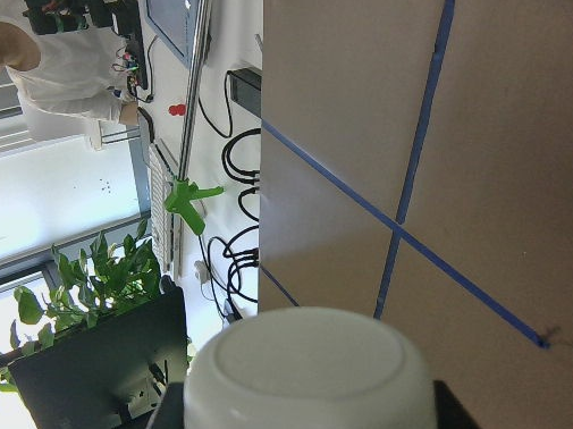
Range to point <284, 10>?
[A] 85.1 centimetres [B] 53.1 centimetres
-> B
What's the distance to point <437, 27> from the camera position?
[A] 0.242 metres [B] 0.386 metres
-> B
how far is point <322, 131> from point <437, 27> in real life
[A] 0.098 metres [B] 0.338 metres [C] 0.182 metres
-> C
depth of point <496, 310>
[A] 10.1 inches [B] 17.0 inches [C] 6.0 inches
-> B
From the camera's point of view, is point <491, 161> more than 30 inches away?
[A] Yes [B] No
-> B
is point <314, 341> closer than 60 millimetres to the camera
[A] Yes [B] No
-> B
